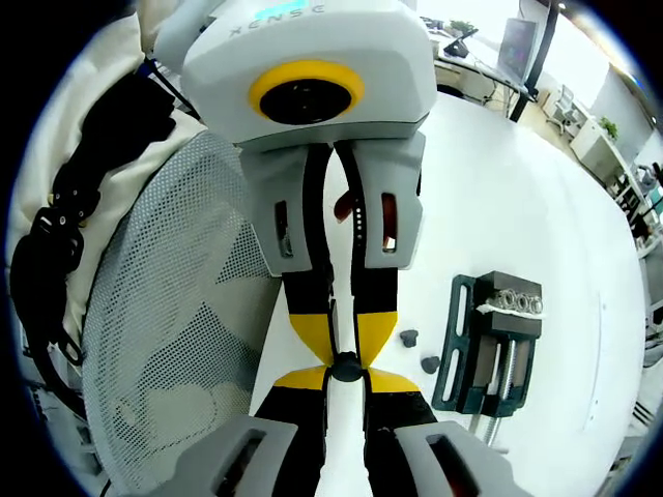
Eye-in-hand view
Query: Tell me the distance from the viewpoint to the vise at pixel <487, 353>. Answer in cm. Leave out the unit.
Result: 17.5
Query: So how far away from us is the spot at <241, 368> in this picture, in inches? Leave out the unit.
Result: 9.3
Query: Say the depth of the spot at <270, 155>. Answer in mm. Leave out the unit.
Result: 84
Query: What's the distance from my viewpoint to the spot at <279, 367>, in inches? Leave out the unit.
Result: 8.0
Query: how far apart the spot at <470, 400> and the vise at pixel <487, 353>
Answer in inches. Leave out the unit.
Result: 2.0
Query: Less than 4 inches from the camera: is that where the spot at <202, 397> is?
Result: No
